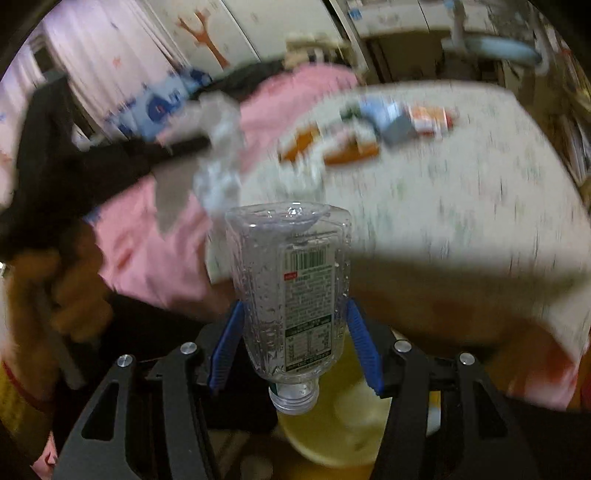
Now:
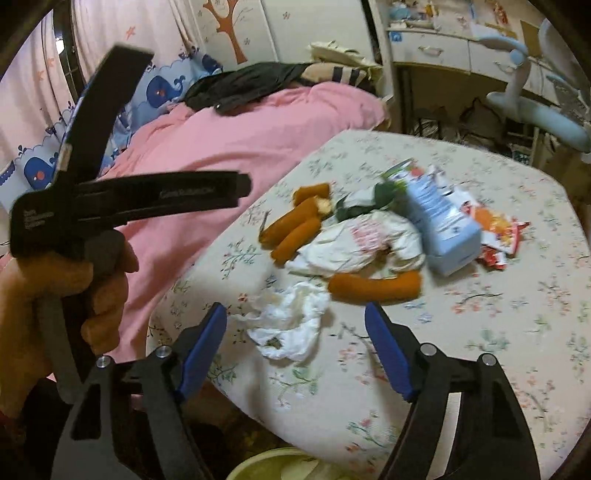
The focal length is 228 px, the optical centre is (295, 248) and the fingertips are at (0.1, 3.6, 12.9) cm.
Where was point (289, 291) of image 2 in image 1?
[302, 167]
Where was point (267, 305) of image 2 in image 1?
[290, 175]
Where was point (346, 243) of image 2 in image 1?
[330, 143]
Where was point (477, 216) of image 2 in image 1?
[412, 112]
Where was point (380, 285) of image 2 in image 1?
[354, 155]
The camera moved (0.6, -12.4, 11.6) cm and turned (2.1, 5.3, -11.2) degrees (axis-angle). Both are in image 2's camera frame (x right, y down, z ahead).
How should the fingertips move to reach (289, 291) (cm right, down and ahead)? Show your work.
In image 1: (302, 167)
Lens distortion: small
Without the rotation = (302, 167) rotated by (-2.1, -5.3, 11.2) degrees = (296, 177)
Disparity in y = 177 - 291 = -114 px
Pixels from centre = 177 - 248 = -71 px
Depth = (focal length * move down - pixels from centre * move ahead) / disparity = (228 * (-12.4) - (-71) * 11.6) / (-114) = (-2827.2 - (-823.6)) / (-114) = -2003.6 / (-114) = 17.6 cm
Right of the camera = (x - centre x) * depth / focal length = (289 - 295) * 17.6 / 228 = -0.5 cm
Down from the camera = (y - centre y) * depth / focal length = (291 - 248) * 17.6 / 228 = 3.3 cm
Offset = (right, down, depth) - fingertips = (-0.5, 3.3, 17.6) - (0.1, 3.6, 12.9) = (-0.6, -0.3, 4.7) cm
Is that point where the fingertips would close? no
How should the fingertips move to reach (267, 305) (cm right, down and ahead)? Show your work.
In image 1: (290, 175)
Lens distortion: small
Without the rotation = (290, 175) rotated by (-2.1, -5.3, 11.2) degrees = (283, 182)
Disparity in y = 182 - 305 = -123 px
Pixels from centre = 182 - 248 = -66 px
Depth = (focal length * move down - pixels from centre * move ahead) / disparity = (228 * (-12.4) - (-66) * 11.6) / (-123) = (-2827.2 - (-765.6)) / (-123) = -2061.6 / (-123) = 16.8 cm
Right of the camera = (x - centre x) * depth / focal length = (267 - 295) * 16.8 / 228 = -2.1 cm
Down from the camera = (y - centre y) * depth / focal length = (305 - 248) * 16.8 / 228 = 4.2 cm
Offset = (right, down, depth) - fingertips = (-2.1, 4.2, 16.8) - (0.1, 3.6, 12.9) = (-2.2, 0.6, 3.9) cm
Is that point where the fingertips would close? no
